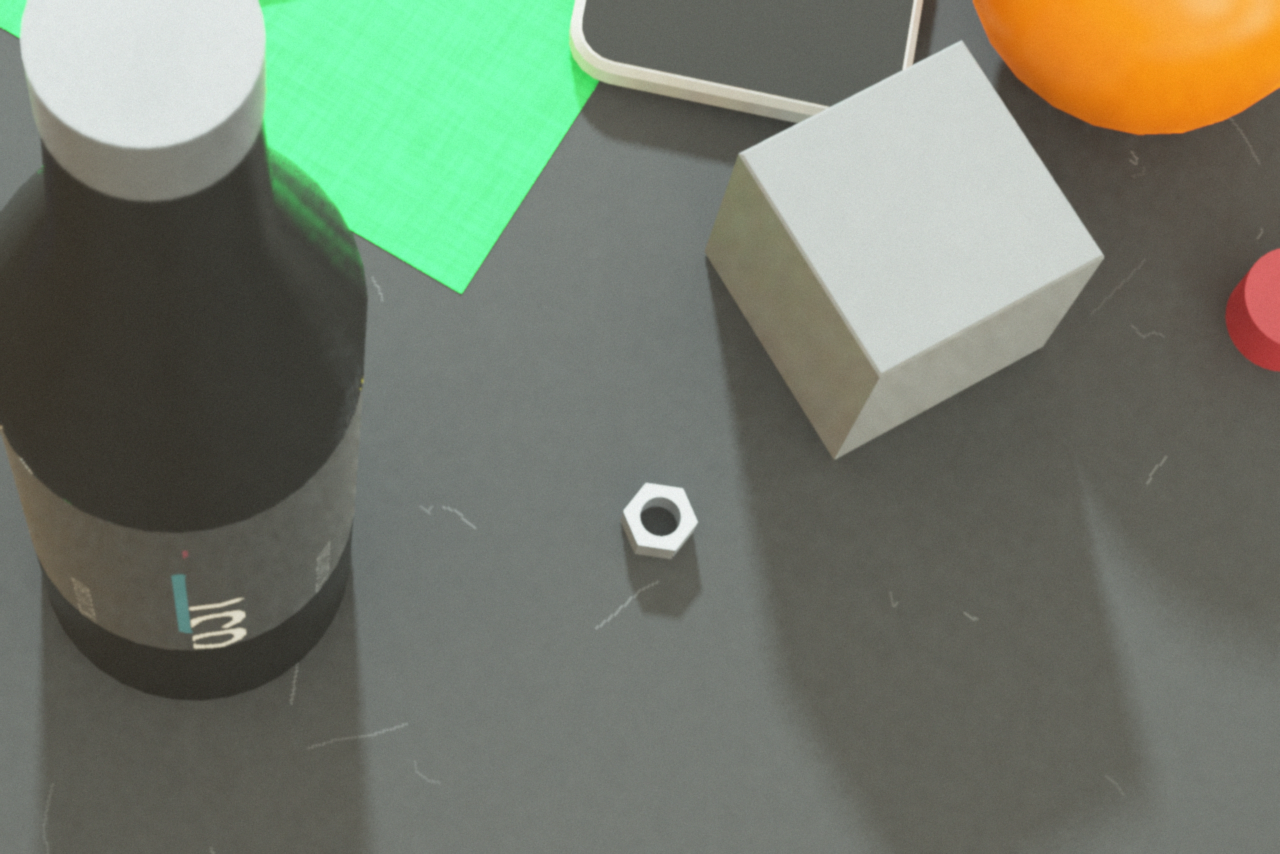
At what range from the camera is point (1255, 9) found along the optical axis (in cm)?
58.8

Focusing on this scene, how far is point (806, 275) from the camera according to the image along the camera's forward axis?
574mm

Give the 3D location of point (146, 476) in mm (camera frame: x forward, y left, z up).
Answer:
(450, 74, -7)

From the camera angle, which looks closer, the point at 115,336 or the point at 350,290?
the point at 115,336

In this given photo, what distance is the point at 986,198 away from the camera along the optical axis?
578 mm

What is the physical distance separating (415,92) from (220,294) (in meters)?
0.21

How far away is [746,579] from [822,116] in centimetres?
9.4

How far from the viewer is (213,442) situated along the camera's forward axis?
1.463 ft

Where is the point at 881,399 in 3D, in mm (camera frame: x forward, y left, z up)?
(583, -47, 5)

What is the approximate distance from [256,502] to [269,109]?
17.2 centimetres

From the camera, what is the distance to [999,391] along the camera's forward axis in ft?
2.04

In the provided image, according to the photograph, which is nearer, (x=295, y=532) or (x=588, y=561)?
(x=295, y=532)

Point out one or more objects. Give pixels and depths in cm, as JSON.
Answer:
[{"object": "block", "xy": [898, 248], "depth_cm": 57.3}]

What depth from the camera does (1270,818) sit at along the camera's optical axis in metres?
0.60

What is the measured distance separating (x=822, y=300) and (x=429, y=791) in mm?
121

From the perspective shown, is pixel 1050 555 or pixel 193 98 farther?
pixel 1050 555

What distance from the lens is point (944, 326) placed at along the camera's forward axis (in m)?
0.57

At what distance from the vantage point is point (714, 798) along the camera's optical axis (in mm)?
588
